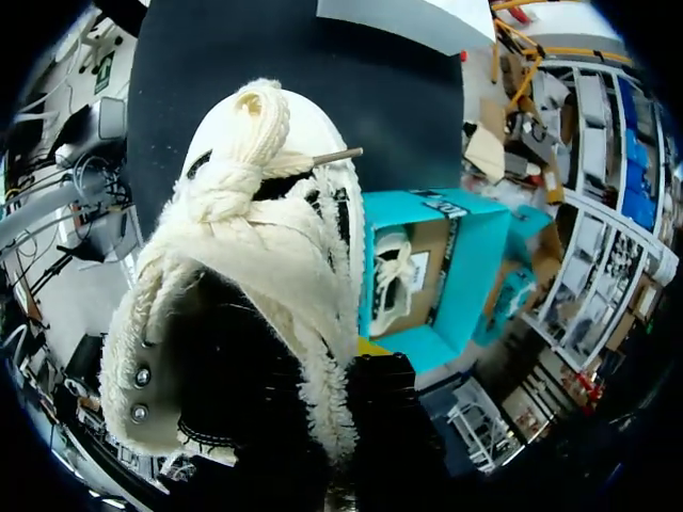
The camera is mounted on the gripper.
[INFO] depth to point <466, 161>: 111.9 centimetres
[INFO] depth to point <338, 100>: 31.9 centimetres
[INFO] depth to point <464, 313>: 47.3 centimetres
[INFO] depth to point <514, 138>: 101.9 centimetres
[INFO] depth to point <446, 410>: 104.7 centimetres
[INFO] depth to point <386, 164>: 39.2 centimetres
